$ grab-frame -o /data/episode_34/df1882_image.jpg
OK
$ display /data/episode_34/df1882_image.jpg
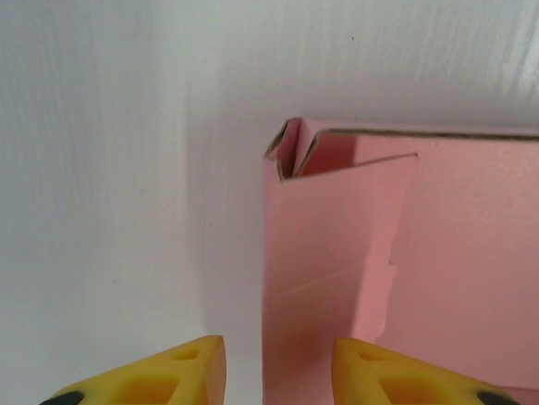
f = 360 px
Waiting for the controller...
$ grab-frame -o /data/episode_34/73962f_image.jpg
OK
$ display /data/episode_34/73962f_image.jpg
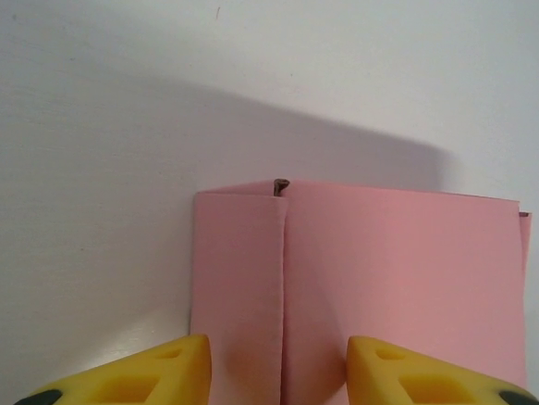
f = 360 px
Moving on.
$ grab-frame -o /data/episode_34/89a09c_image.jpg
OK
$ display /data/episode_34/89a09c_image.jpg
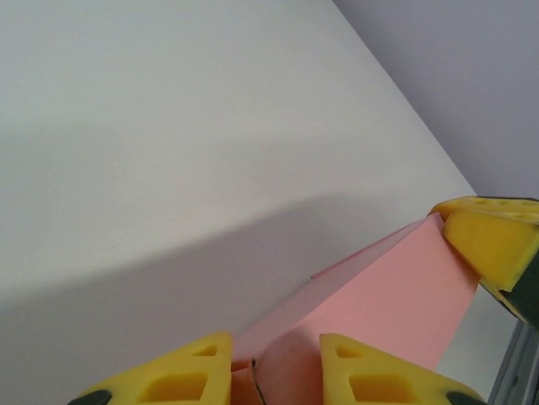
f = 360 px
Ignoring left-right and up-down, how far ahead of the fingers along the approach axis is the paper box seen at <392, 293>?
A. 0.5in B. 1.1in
B.
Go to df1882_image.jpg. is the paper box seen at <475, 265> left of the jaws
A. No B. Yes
A.
